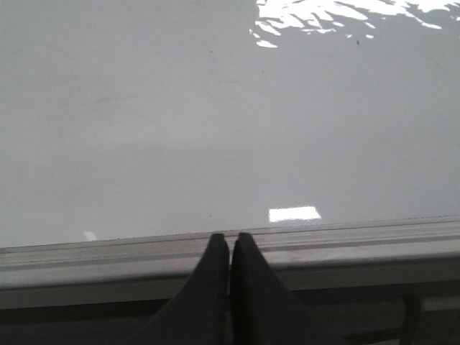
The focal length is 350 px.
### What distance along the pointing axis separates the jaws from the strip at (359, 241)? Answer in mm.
55 mm more.

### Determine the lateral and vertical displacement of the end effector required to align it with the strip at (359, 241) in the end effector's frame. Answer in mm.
The sideways and vertical offset from the gripper's axis to the strip at (359, 241) is 66 mm to the right and 30 mm down.

